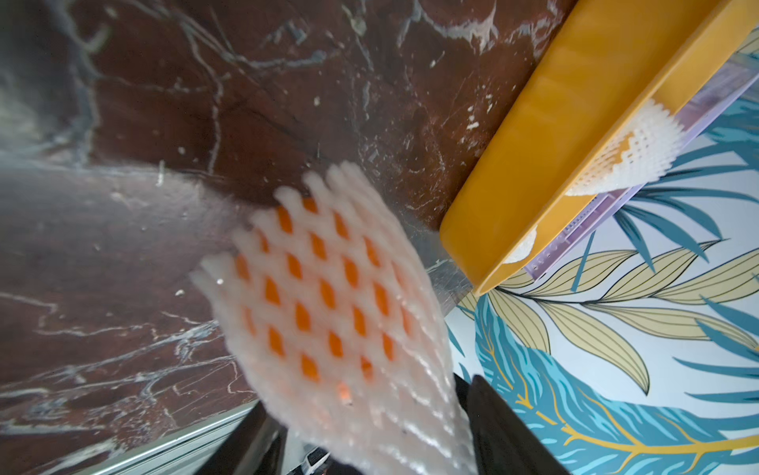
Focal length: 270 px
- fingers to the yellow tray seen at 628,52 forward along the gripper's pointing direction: 3.7 inches
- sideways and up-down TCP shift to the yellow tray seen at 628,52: right 4.9 inches; up 4.2 inches
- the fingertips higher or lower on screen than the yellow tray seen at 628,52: lower
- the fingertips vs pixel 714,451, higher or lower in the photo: higher
